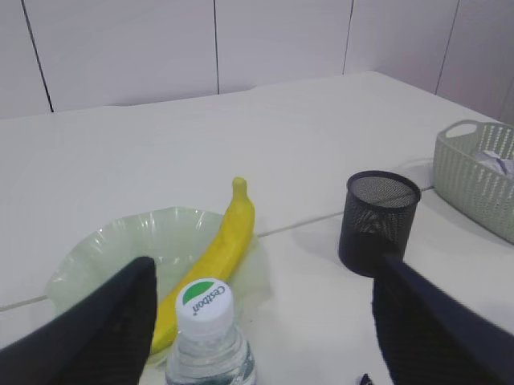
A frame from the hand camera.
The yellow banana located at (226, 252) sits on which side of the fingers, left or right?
left
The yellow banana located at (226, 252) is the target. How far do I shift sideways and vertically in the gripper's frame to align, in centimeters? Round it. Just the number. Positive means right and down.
-4, 16
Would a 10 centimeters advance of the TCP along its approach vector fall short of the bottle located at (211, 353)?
No
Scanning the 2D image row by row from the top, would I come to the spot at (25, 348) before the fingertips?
No
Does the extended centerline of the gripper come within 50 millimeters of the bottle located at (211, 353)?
No
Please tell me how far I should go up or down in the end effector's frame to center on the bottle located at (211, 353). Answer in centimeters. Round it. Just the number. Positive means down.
10
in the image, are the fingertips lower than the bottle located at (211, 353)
No
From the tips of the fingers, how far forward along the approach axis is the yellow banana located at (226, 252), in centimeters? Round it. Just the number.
27
